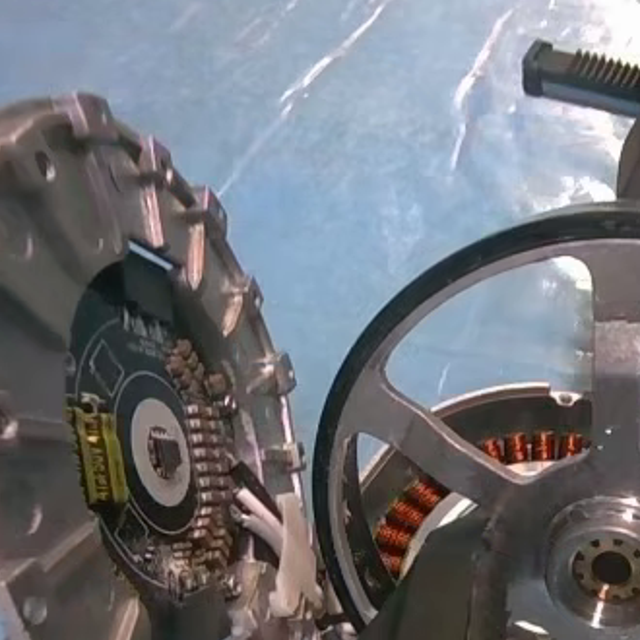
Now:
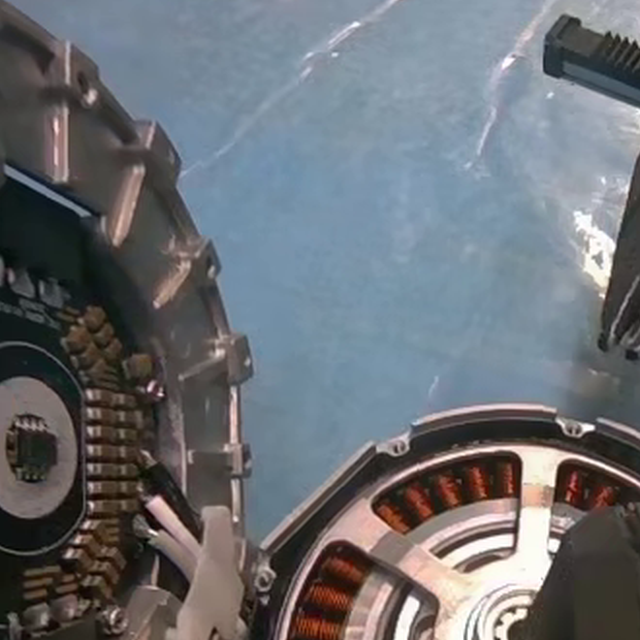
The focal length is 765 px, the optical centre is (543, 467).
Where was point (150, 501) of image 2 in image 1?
[239, 492]
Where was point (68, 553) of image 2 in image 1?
[196, 533]
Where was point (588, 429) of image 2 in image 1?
[577, 398]
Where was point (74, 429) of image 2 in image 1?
[184, 437]
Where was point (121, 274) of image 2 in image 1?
[200, 312]
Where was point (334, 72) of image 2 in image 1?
[313, 107]
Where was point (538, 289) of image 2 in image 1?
[522, 286]
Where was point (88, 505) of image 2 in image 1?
[201, 496]
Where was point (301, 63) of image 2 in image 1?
[281, 102]
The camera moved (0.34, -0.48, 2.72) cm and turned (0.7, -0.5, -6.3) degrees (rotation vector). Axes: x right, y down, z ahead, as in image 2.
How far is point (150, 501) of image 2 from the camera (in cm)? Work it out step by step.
Match in image 1: (239, 492)
Lens distortion: small
With the camera's turn undone = (239, 492) rotated by (-0.7, 0.5, 6.3) degrees = (245, 468)
Parallax in x = 245 - 150 = 95 px
Pixels from centre = 245 - 543 = -298 px
Depth = (focal length × move right - pixels from centre × move ahead) / parallax = (765 × 0.34 - (-298) × 2.72) / 95 = (260.1 - (-810.56)) / 95 = 1070.66 / 95 = 11.3 cm
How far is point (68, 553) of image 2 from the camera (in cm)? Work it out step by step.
Match in image 1: (196, 533)
Lens distortion: too large to triangulate
Estimated depth ≈ 9.0 cm
